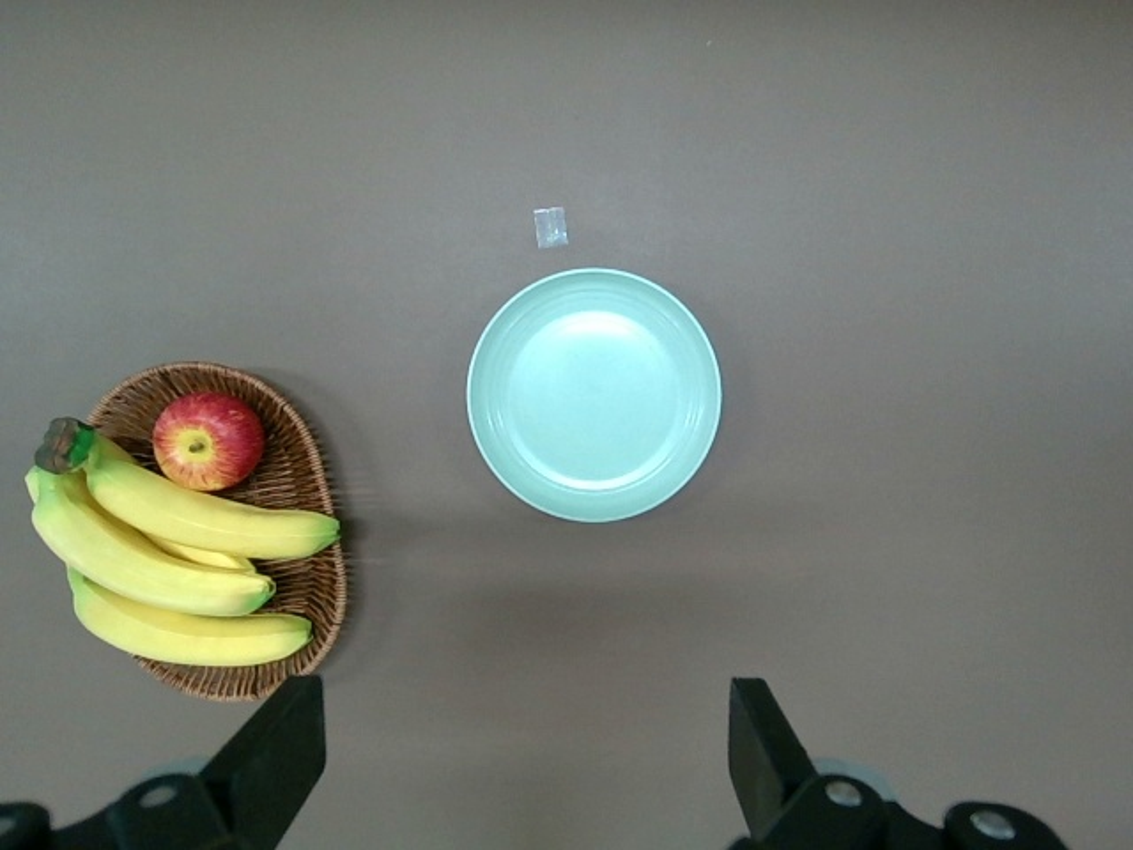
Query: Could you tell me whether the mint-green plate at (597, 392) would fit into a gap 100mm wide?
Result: No
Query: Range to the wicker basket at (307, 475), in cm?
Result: 54.0cm
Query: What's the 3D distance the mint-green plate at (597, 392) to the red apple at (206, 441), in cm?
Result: 29.2cm
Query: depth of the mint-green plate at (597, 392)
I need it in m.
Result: 0.553m
